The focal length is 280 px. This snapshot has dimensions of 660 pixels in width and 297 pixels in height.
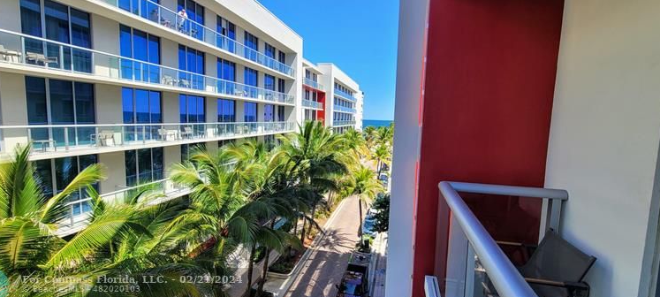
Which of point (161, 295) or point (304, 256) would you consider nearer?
point (161, 295)

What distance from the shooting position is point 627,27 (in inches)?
74.3

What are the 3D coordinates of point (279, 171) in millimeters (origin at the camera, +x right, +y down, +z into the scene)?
(-2174, 1002, 12016)

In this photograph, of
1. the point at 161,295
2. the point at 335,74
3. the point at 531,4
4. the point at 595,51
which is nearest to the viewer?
the point at 595,51

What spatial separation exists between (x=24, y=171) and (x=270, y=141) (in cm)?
1715

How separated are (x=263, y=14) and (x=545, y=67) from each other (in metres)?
19.0

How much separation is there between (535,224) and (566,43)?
172cm

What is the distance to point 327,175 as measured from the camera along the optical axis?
13.7 m

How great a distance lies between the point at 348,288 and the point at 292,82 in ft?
58.1

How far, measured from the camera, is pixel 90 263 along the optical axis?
13.9ft

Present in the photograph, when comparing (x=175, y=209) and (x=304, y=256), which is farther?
(x=304, y=256)

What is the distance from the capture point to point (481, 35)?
290 centimetres

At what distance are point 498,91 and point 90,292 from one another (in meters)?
5.25

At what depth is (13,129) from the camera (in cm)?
768

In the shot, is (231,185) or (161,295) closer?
(161,295)

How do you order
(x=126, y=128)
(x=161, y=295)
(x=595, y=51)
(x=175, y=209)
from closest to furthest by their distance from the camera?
(x=595, y=51), (x=161, y=295), (x=175, y=209), (x=126, y=128)

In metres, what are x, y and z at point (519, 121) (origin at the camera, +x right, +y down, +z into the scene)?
(1.95, -0.28, 2.90)

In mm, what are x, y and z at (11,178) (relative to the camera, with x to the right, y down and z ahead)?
(-4745, 440, 4123)

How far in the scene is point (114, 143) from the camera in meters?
10.2

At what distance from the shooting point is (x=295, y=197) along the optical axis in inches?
386

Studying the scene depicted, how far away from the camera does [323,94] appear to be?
3545cm

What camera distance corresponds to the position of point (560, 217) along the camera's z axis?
98.9 inches

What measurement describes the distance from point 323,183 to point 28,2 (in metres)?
12.1
